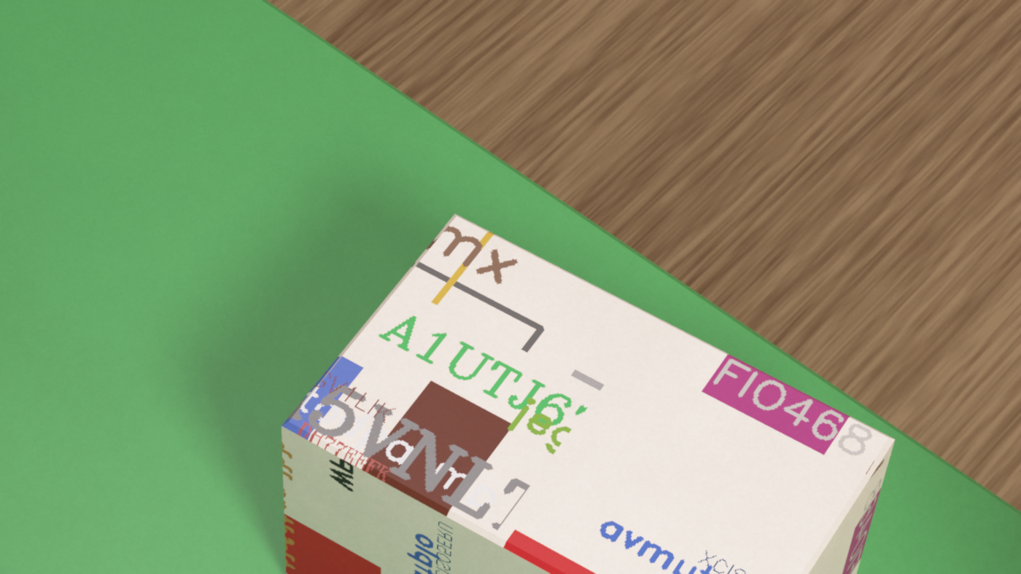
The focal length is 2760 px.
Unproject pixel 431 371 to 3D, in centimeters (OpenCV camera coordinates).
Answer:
(-1.2, 1.3, 42.7)

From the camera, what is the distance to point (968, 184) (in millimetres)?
1367

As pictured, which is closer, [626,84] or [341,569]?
[341,569]

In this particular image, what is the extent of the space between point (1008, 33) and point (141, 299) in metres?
1.002

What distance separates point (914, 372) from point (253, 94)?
32.08 inches

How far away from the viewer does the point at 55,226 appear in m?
0.499

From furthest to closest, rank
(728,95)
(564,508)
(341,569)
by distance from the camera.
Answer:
(728,95) → (341,569) → (564,508)

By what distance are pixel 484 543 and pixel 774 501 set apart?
0.044 meters

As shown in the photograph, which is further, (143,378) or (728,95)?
(728,95)

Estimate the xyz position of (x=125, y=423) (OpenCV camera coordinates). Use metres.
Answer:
(-0.066, 0.023, 0.474)

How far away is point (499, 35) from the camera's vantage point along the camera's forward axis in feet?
4.630

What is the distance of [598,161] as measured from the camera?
1364 mm

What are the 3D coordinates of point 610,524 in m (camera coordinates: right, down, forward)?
(0.015, 0.035, 0.412)

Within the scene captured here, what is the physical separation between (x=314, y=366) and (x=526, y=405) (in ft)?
0.229

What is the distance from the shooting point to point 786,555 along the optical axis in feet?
1.345

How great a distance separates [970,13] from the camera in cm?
143.6

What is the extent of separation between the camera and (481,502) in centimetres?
41.3

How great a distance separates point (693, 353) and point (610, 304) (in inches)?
0.62

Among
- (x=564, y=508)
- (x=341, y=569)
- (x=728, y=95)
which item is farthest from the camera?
(x=728, y=95)

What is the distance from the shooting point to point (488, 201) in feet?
1.665

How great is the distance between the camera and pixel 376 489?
1.372 ft

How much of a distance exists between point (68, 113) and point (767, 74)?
0.917 meters

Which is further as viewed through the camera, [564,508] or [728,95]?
[728,95]
